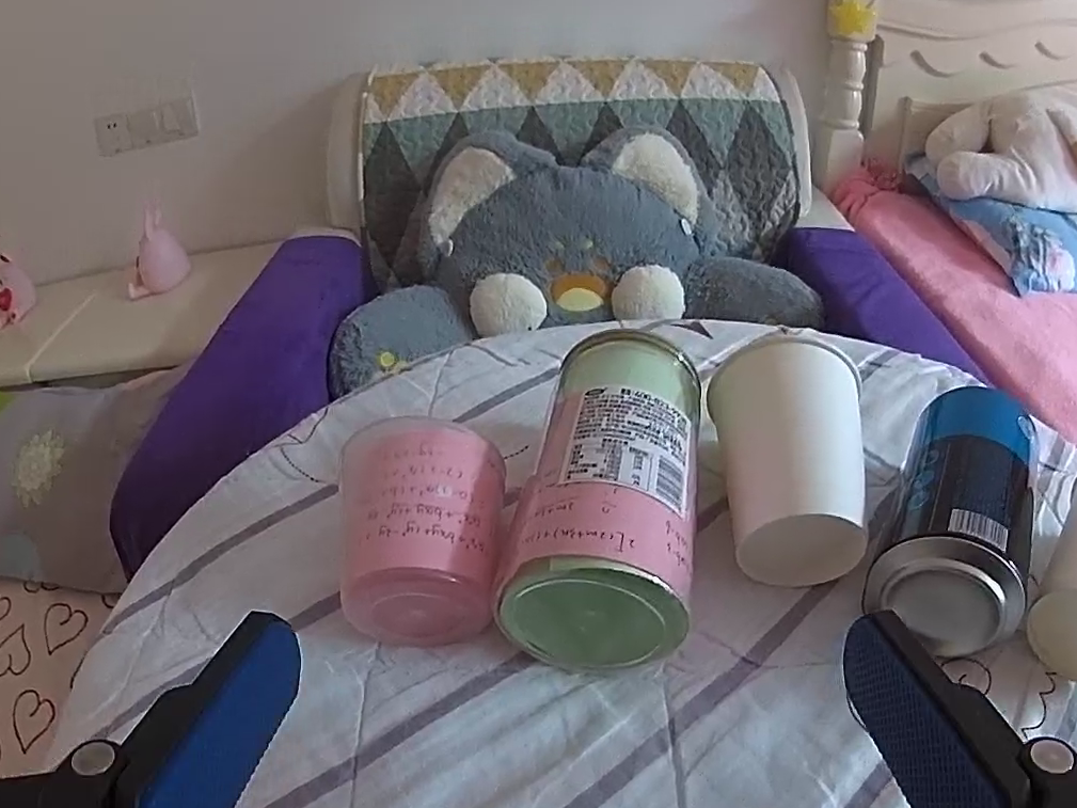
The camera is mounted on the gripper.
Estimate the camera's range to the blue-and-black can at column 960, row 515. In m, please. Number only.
0.200

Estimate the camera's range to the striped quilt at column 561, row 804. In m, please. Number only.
0.186

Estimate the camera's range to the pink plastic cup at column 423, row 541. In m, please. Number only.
0.214

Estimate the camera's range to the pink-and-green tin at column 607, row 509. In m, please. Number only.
0.206

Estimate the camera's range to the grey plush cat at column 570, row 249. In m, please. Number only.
0.813

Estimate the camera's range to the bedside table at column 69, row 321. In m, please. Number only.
1.001

